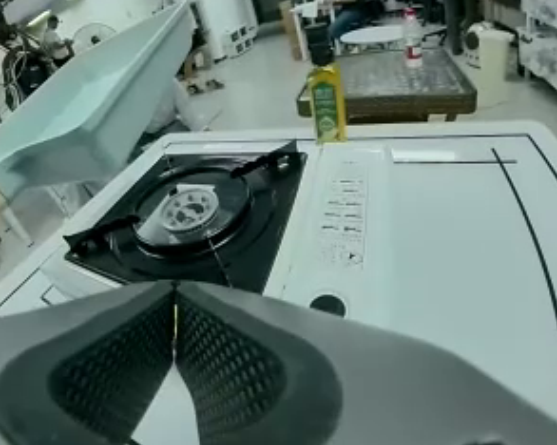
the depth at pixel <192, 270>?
Pixel <192, 270> sits 23.9 centimeters from the camera.
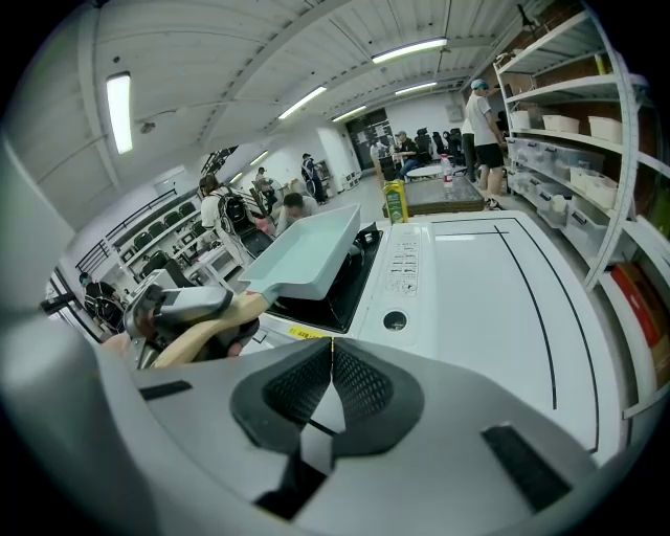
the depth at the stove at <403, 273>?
The stove at <403, 273> sits 19.6 centimeters from the camera.
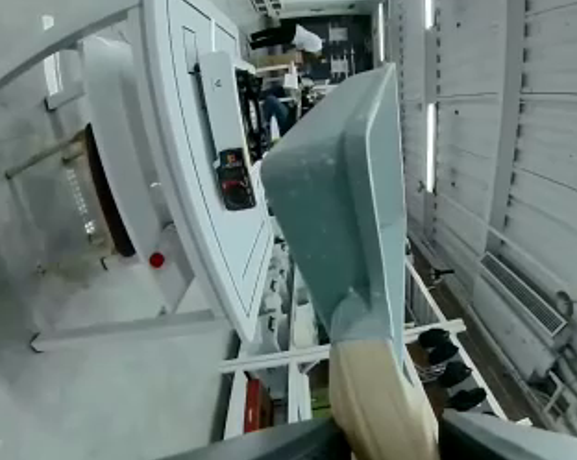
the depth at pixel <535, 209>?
Pixel <535, 209> sits 192.1 centimeters from the camera.
